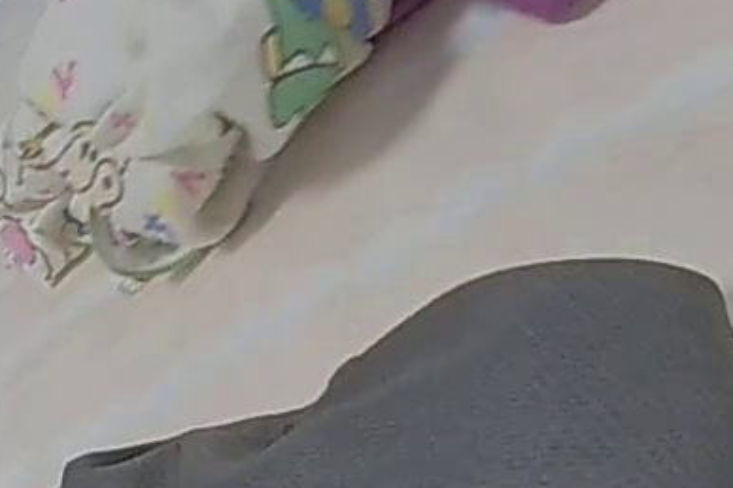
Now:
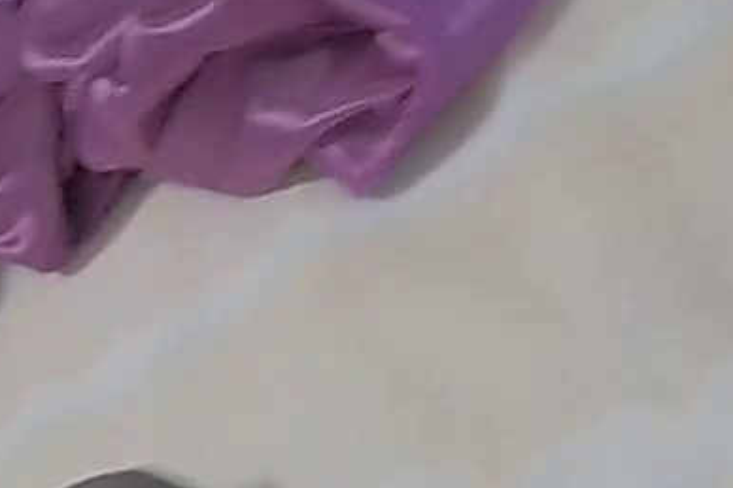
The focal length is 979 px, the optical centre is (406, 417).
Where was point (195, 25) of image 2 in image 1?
out of view
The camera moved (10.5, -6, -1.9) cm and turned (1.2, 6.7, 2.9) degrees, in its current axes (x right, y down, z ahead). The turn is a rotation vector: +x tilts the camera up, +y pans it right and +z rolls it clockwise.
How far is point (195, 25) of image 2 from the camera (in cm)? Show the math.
Same point in image 1: out of view, so can't triangulate
Depth ≈ 18.2 cm
